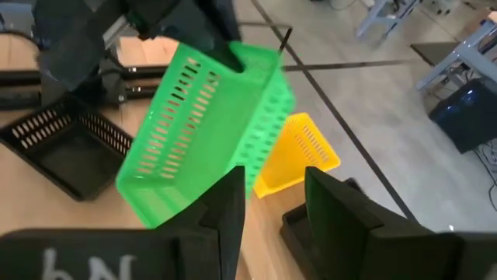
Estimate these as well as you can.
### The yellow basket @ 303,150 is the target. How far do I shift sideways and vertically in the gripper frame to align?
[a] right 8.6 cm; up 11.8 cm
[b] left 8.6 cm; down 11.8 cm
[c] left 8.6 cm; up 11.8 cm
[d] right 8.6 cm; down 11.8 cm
d

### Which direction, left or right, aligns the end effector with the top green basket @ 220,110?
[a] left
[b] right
a

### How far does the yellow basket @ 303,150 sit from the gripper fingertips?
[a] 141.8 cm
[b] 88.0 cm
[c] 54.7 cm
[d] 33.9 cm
d

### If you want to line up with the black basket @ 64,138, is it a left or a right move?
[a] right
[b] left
b

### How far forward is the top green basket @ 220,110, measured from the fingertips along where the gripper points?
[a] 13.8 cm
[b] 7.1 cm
a

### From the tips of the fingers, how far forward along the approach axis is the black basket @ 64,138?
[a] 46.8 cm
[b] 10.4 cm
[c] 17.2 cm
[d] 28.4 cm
d

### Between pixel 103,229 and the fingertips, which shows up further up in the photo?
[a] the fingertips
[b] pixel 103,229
a

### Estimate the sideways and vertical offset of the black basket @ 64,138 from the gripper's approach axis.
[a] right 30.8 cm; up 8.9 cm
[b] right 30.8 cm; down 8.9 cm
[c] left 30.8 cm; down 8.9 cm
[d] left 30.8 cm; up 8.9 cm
c

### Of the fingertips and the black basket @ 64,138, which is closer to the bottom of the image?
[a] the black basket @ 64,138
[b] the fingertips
b

